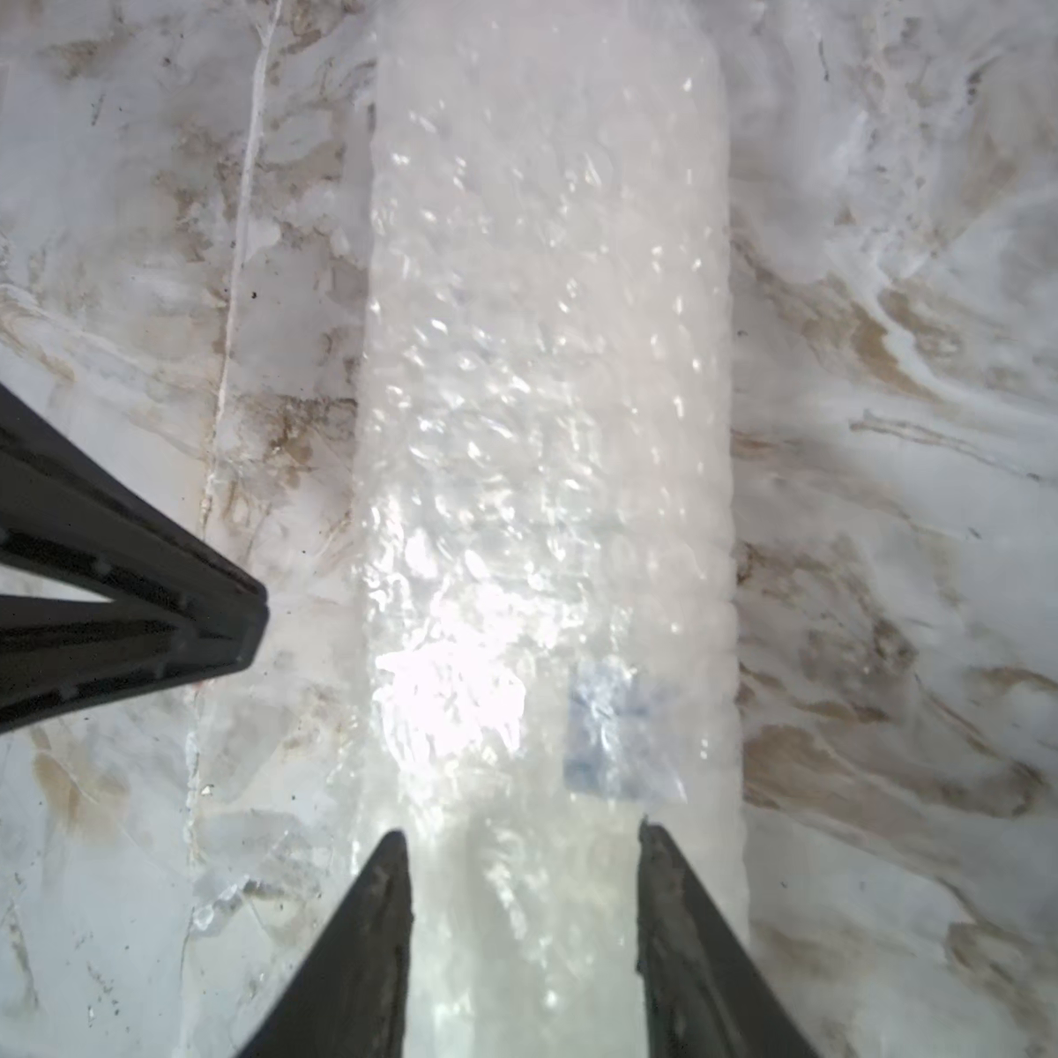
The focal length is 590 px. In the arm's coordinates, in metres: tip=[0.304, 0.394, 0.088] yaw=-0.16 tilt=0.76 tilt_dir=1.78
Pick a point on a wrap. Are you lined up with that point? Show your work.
Wrap: pixel (543, 368)
Spot straight below the gripper: (611, 790)
Offset right in the picture ≈ -0.002 m
Offset up in the picture ≈ 0.088 m
Picture right, in the arm's axes = (cos(yaw), sin(yaw)) = (cos(-0.16), sin(-0.16)) = (0.987, -0.159)
Picture up, in the arm's axes = (-sin(yaw), cos(yaw)) = (0.159, 0.987)
Move = offset right × picture right + offset up × picture up = -0.002 × (0.987, -0.159) + 0.088 × (0.159, 0.987) = (0.012, 0.087) m
Goal = tip + move = (0.304, 0.394) + (0.012, 0.087) = (0.316, 0.481) m
Distance to move = √(0.012² + 0.087²) = 0.088 m
Lined up (within 0.02 m)? 0.088 ≥ 0.02, so no
